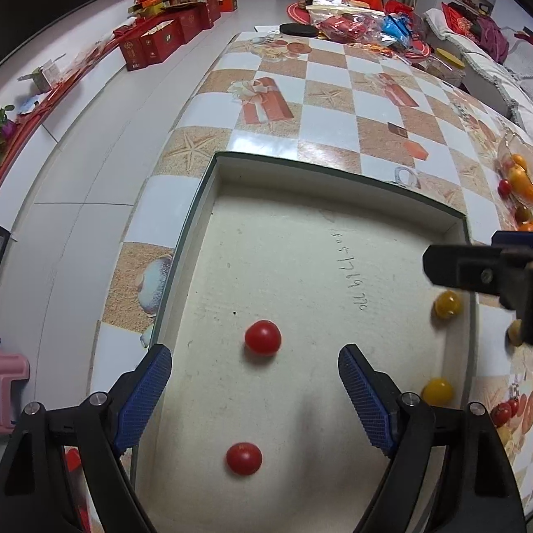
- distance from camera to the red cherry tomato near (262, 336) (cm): 14
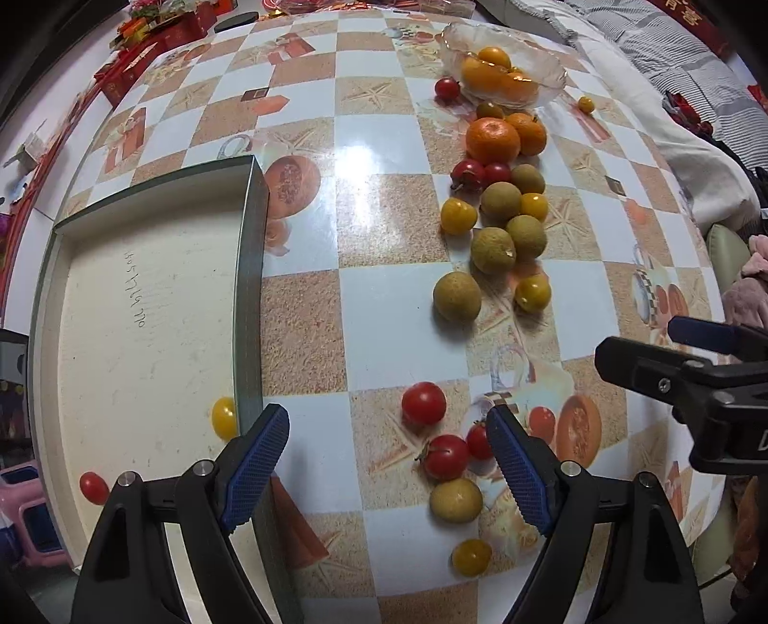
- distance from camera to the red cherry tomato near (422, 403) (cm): 13
